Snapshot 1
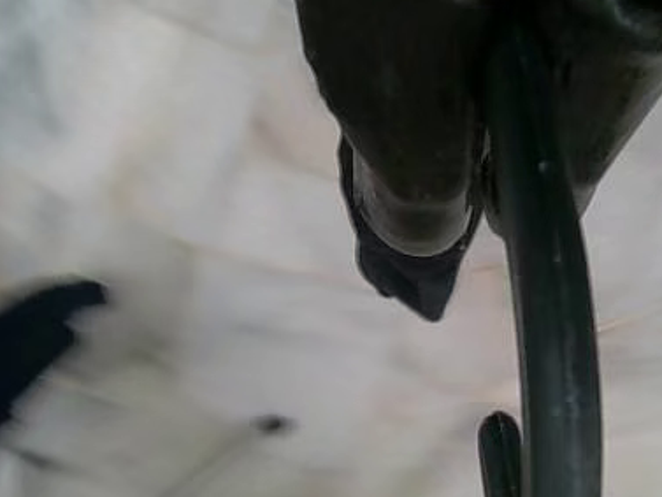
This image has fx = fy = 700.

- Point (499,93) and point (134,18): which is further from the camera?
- Point (134,18).
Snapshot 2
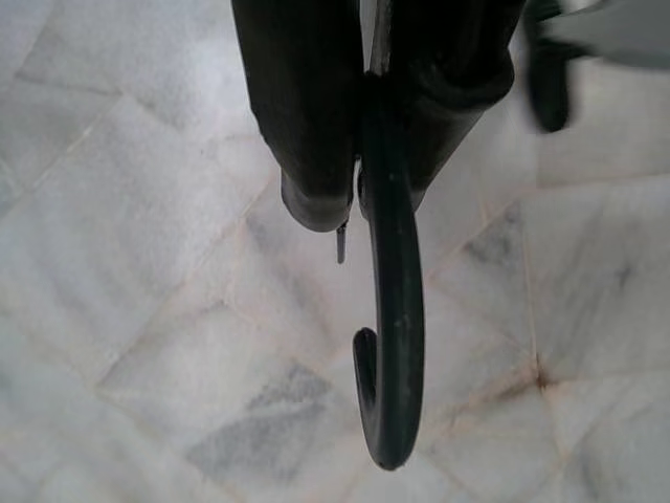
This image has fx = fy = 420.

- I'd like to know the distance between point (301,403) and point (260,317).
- 5.9 inches.
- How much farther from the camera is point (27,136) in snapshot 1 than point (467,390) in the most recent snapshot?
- 11.6 inches.
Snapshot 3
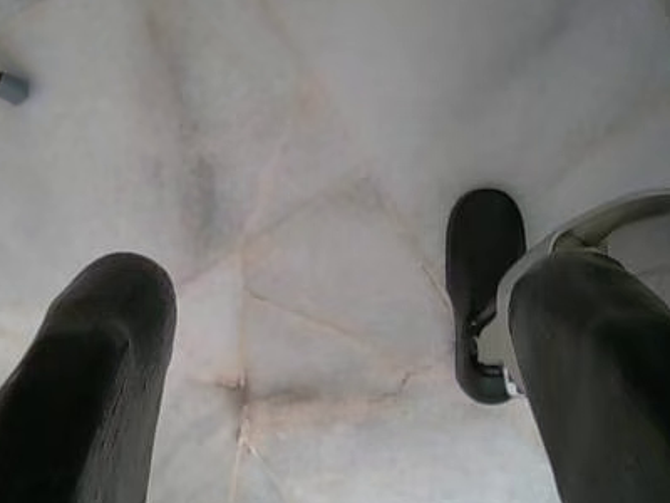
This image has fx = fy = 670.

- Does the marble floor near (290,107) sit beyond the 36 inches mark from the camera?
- Nope.
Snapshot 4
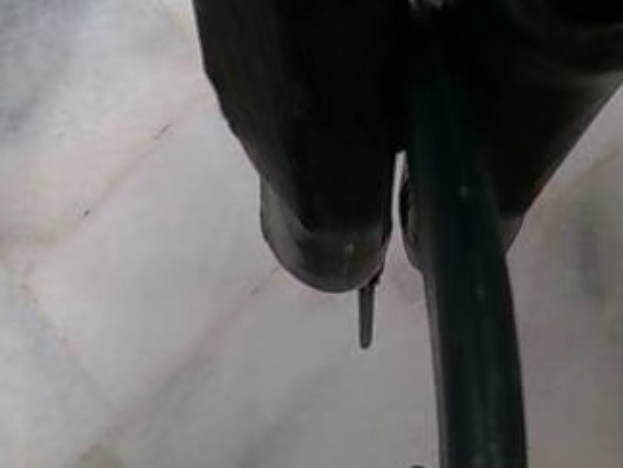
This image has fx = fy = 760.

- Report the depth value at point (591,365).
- 24.7 inches.
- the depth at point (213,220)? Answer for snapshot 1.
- 36.7 inches.
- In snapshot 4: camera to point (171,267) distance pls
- 25.6 inches.
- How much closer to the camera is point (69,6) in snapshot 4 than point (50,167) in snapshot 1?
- 12.0 inches.
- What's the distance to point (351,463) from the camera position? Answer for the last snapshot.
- 25.1 inches.
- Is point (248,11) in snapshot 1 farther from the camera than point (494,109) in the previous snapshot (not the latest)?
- Yep.
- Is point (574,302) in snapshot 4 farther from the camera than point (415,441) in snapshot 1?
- Nope.
